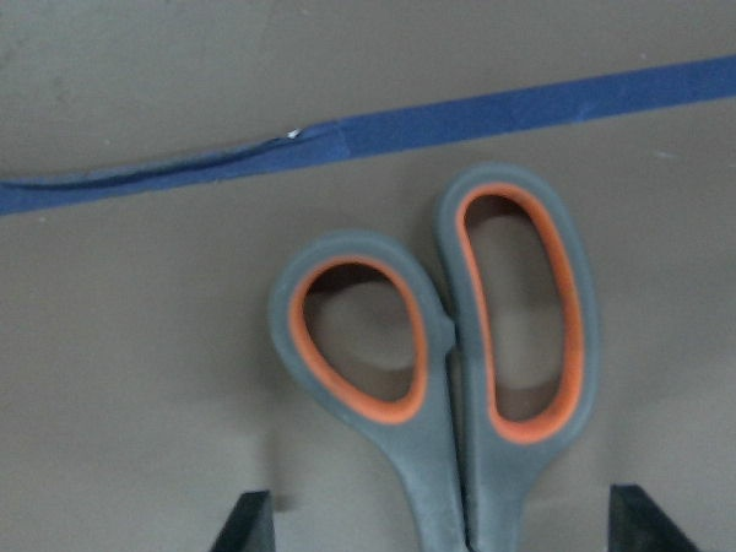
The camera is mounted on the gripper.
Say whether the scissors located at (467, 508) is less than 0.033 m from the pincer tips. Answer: Yes.
